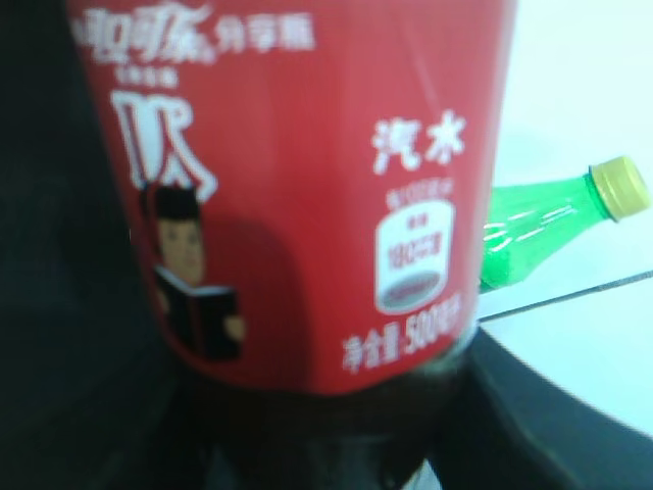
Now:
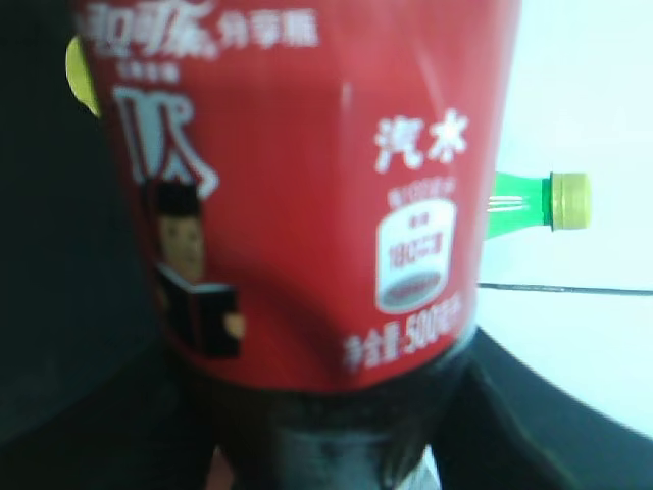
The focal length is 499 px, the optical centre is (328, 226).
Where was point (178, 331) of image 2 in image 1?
on the gripper
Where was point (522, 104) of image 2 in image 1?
[542, 109]
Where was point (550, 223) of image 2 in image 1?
[609, 215]
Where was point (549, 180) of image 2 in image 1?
[589, 175]
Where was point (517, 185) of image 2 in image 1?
[560, 190]
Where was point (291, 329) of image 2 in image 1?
moved
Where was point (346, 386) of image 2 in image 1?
moved
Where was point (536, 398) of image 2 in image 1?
on the gripper
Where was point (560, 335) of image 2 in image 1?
out of view
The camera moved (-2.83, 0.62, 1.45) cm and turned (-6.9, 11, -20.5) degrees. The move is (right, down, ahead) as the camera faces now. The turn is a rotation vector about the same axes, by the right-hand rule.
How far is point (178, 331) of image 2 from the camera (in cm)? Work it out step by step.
Same point in image 1: it moves with the camera, so can't triangulate
Depth by eye: about 7.2 cm
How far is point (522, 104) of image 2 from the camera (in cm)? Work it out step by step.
Same point in image 1: (542, 109)
Lens distortion: small
With the camera's turn undone = (542, 109) rotated by (6.9, -11, 20.5) degrees = (478, 119)
Disparity in x = 478 - 522 = -44 px
Pixels from centre = 478 - 328 = 150 px
Depth = (focal length * move right - pixels from centre * move ahead) / disparity = (499 * (-2.83) - 150 * 1.45) / (-44) = (-1412.17 - 217.5) / (-44) = -1629.67 / (-44) = 37.0 cm
